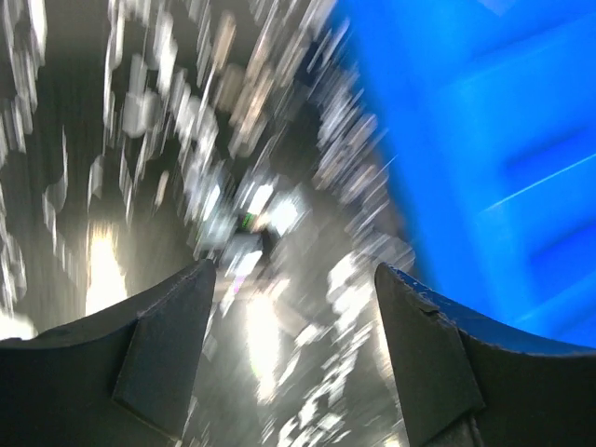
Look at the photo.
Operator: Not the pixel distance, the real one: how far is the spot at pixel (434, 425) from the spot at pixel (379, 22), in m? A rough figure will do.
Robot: 0.21 m
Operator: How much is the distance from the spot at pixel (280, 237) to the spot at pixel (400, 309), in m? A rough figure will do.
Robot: 0.15 m
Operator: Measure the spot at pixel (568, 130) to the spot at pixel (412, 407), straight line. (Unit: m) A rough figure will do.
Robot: 0.33 m
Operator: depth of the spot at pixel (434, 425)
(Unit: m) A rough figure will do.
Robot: 0.09 m
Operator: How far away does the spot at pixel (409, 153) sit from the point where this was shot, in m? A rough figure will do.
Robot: 0.24 m
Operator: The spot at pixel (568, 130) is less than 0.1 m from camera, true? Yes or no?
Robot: No
